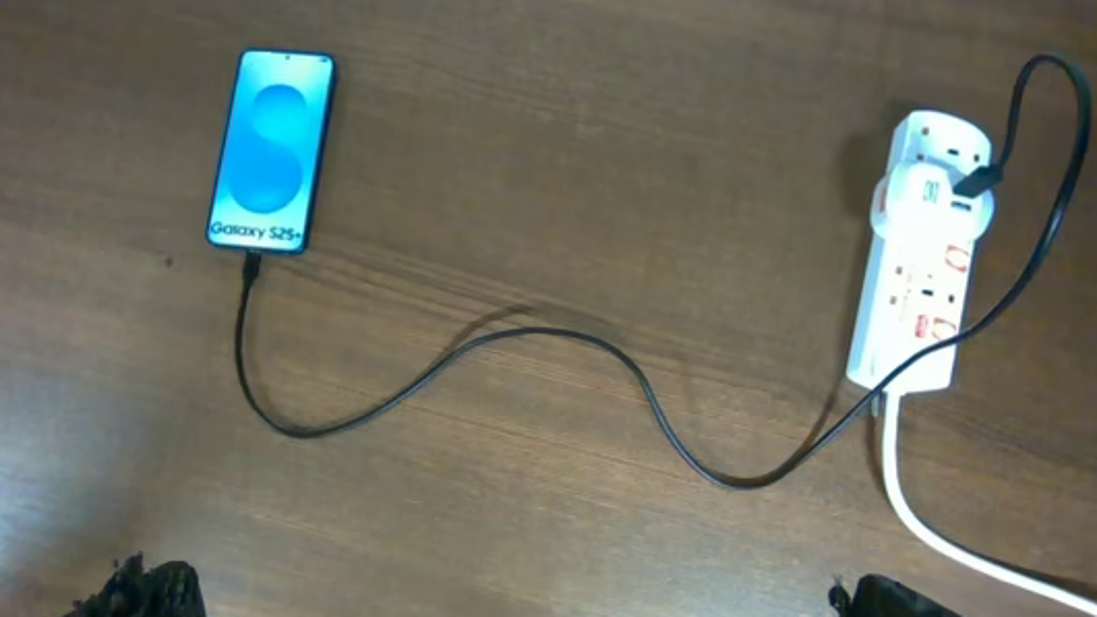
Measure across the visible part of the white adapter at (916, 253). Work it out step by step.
True size ≈ 7.1 cm
Edge pixels: (872, 241), (969, 268)
Size in pixels = √((969 - 872)² + (268 - 241)²) = 101 px
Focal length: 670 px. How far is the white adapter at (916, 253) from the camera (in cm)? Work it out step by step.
Depth = focal length × true size / size in pixels = 670 × 7.1 / 101 = 47.1 cm
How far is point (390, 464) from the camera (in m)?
0.479
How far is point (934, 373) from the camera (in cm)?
46.6
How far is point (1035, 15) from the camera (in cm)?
53.8
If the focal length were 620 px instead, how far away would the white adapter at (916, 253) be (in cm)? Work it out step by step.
Depth = focal length × true size / size in pixels = 620 × 7.1 / 101 = 43.6 cm
